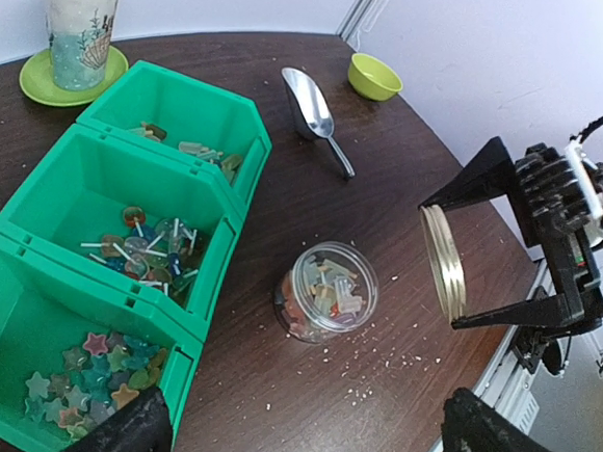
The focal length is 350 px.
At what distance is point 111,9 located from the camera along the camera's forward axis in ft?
1.00

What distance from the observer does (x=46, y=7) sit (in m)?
0.26

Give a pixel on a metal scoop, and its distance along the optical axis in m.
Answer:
(314, 111), 0.460 m

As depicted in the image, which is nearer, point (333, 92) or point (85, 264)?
point (85, 264)

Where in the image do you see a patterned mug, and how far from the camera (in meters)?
[79,29], 0.290 meters

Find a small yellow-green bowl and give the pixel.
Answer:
(374, 76)

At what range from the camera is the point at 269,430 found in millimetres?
269

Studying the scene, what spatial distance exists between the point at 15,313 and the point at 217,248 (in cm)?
19.3

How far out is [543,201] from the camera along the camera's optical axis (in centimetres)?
12.3

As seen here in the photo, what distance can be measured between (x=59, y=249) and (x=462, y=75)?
77.2 cm

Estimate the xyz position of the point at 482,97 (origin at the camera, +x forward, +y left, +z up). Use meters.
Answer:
(0.644, -0.385, 0.276)

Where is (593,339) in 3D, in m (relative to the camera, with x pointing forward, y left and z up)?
(0.565, -0.649, -0.250)

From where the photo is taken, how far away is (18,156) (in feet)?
0.96

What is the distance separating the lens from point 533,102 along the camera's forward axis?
567 millimetres

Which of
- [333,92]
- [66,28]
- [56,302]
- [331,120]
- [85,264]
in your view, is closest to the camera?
[85,264]

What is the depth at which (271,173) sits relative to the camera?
1.411 ft

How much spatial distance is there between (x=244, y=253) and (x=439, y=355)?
26.3 centimetres

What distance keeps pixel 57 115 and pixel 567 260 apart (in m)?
0.51

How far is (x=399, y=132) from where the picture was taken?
61.9 cm

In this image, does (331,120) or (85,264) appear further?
(331,120)
